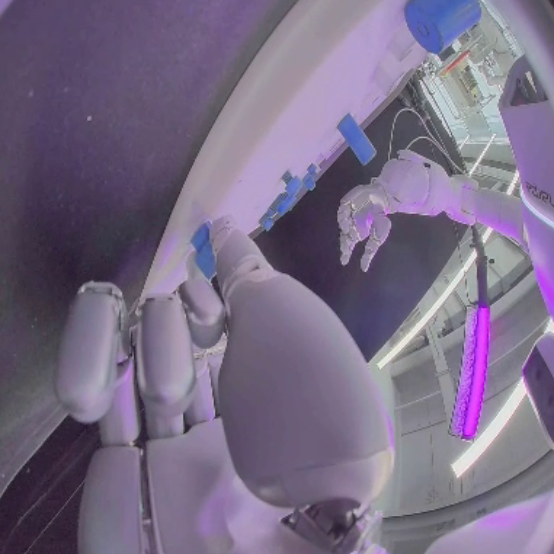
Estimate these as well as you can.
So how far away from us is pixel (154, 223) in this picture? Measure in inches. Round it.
Around 3 in.
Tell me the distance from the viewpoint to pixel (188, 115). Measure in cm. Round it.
Around 5 cm.
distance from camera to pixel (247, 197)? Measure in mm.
Around 112 mm.
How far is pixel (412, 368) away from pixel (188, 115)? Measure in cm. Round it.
Around 380 cm.
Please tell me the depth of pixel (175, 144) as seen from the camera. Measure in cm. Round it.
Around 6 cm.
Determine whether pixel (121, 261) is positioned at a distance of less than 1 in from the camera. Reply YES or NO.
NO.
